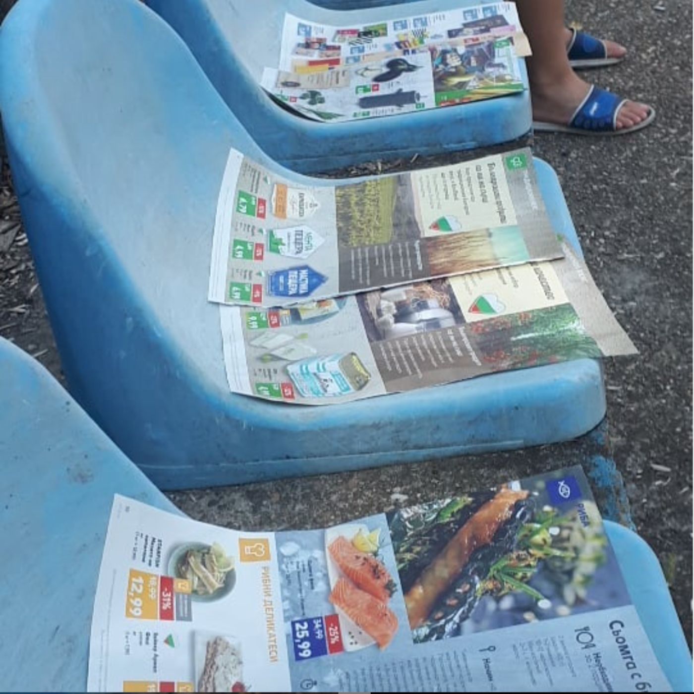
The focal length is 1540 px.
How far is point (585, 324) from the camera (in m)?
1.24
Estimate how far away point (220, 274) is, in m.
1.32
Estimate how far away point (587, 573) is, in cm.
107.3
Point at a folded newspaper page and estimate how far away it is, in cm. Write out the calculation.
Location: (420, 333)
Opposite edges: (225, 361), (606, 308)
Span in pixels = √((606 − 225)² + (361 − 308)²) = 385 px
Actual span ≈ 31.3 cm
Depth = focal length × actual span ÷ span in pixels = 1540 × 31.3 ÷ 385 = 125.2 cm
